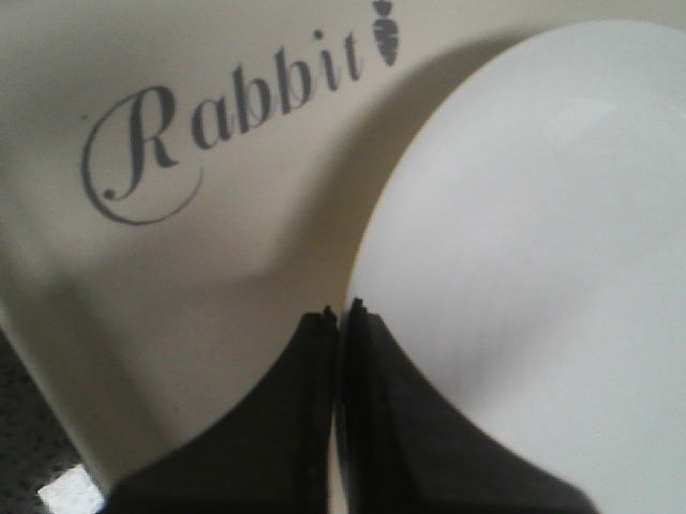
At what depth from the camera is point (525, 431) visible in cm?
16.9

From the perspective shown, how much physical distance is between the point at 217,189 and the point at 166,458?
0.281 ft

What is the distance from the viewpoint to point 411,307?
0.155 meters

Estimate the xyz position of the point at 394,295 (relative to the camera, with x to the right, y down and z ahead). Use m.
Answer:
(0.015, 0.018, 0.153)

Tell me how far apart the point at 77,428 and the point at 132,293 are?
0.034 m

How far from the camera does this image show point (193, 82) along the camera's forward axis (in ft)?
0.459

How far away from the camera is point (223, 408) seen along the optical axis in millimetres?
136

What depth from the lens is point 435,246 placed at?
0.159 m

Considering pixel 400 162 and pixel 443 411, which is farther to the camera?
pixel 400 162

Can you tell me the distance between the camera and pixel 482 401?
0.164m

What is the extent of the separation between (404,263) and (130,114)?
3.34 inches

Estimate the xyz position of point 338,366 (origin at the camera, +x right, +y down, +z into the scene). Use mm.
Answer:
(-1, 30, 118)

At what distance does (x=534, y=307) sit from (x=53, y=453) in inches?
5.55

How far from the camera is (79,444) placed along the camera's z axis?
0.418 feet

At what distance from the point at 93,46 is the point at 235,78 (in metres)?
0.035

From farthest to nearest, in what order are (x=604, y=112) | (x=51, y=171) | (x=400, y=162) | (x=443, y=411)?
(x=604, y=112) > (x=400, y=162) > (x=51, y=171) > (x=443, y=411)

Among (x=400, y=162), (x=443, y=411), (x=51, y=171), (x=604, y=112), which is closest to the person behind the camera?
(x=443, y=411)

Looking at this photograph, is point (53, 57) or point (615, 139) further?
point (615, 139)

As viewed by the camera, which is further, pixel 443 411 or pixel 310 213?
pixel 310 213

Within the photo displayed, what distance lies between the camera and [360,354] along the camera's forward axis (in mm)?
104

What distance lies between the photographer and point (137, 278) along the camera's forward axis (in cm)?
13.3

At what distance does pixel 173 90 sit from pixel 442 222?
8.5 cm

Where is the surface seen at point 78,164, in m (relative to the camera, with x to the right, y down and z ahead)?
(-0.066, -0.017, 0.131)
